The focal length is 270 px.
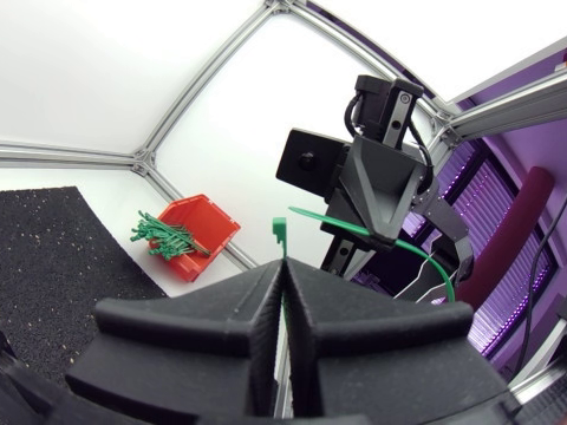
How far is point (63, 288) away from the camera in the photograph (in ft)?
0.897

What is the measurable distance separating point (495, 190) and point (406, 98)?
300.4 cm

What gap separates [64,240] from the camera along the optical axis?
1.104ft

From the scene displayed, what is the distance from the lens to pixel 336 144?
0.200 m

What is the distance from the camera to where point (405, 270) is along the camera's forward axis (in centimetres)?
187.2

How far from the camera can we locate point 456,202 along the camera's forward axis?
228.5 cm

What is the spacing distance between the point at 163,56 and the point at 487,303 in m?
3.568

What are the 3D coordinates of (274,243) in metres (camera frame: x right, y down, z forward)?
(-0.027, 0.097, 0.823)

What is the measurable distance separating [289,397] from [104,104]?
0.765 metres

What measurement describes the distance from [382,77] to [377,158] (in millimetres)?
741

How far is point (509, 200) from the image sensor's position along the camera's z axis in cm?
219.6

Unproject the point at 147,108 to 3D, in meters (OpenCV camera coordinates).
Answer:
(-0.407, -0.304, 0.679)

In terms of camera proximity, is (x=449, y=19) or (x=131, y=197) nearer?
(x=449, y=19)

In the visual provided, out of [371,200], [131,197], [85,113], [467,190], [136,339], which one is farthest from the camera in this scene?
[467,190]

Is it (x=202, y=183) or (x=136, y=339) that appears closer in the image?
(x=136, y=339)

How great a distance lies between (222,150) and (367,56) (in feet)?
1.806

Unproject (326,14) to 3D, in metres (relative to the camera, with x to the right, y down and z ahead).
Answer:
(0.145, -0.652, 0.705)

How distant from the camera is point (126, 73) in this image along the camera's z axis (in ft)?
1.663

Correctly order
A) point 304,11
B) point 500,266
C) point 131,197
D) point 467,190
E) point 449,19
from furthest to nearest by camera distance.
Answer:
1. point 467,190
2. point 500,266
3. point 304,11
4. point 131,197
5. point 449,19

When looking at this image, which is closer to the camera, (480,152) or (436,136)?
(436,136)

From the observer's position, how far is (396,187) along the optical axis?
157mm

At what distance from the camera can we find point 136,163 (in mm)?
763

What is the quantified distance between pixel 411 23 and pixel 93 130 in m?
0.847
